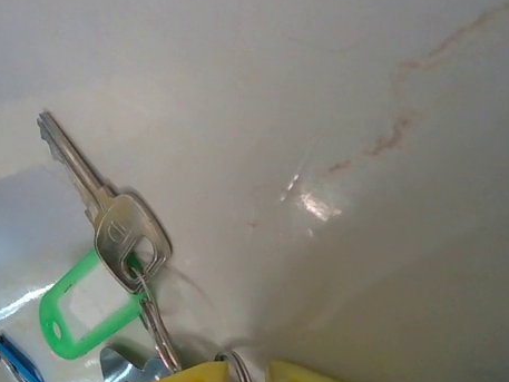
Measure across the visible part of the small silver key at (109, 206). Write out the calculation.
True size ≈ 4.3 cm
Edge pixels: (66, 134), (152, 278)
Apparent size = √((152 − 66)² + (278 − 134)²) = 168 px
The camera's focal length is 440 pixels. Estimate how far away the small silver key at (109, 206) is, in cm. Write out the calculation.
Distance from the camera = focal length × true size / apparent size = 440 × 4.3 / 168 = 11.3 cm
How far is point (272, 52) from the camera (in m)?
0.063
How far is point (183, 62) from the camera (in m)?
0.075
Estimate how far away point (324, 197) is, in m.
0.067
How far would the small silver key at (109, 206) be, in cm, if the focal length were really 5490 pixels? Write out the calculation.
Distance from the camera = focal length × true size / apparent size = 5490 × 4.3 / 168 = 140.5 cm
